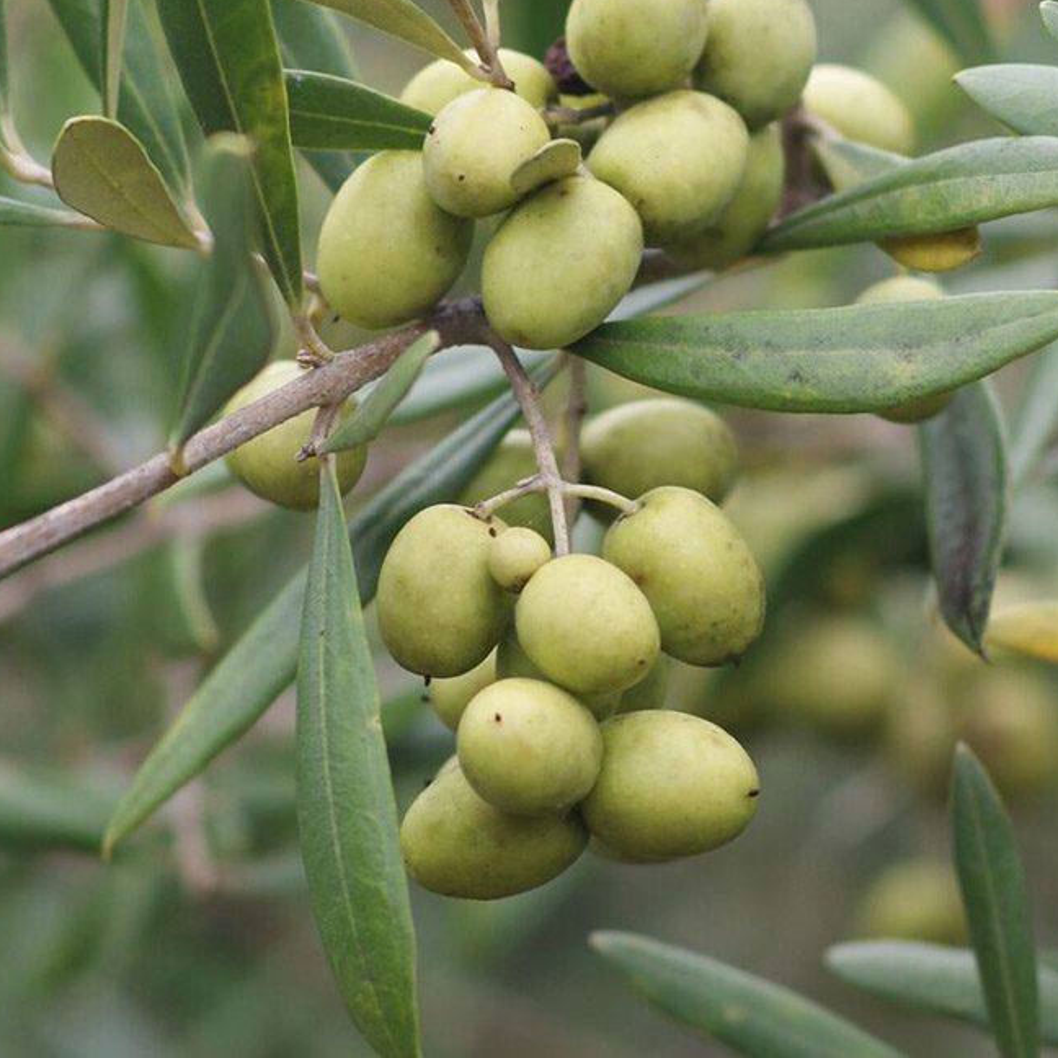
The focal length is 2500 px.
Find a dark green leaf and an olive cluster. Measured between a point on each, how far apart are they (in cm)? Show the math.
Dark green leaf: at (835, 350), depth ≈ 27.6 cm
Olive cluster: at (578, 670), depth ≈ 26.2 cm
Gap in the image plane ≈ 4.4 cm
Depth gap = 27.6 - 26.2 = 1.4 cm
Total distance = sqrt(gap in the image plane^2 + depth gap^2) = sqrt(4.4^2 + 1.4^2) = 4.6 cm
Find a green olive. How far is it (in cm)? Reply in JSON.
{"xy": [389, 244], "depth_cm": 28.4}
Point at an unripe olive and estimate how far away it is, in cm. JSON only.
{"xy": [691, 575], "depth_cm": 27.5}
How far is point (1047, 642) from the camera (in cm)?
35.0
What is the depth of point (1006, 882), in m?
0.32
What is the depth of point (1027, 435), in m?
0.37
